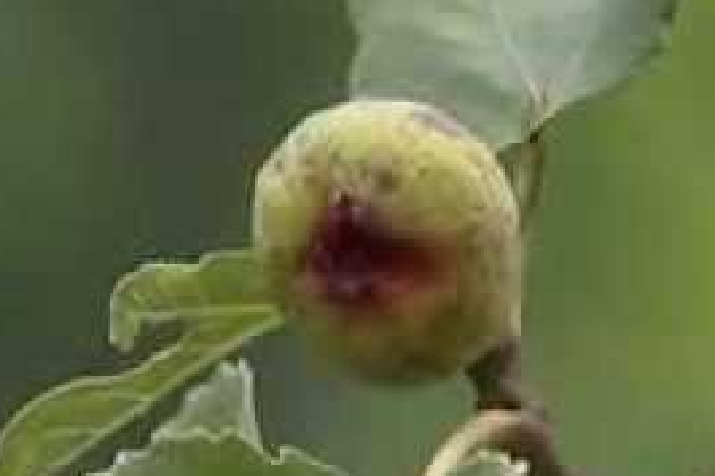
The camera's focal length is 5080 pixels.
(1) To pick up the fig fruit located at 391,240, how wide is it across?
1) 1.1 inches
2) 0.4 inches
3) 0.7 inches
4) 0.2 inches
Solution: 1) 1.1 inches
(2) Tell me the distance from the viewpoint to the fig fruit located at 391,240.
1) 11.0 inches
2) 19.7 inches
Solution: 2) 19.7 inches
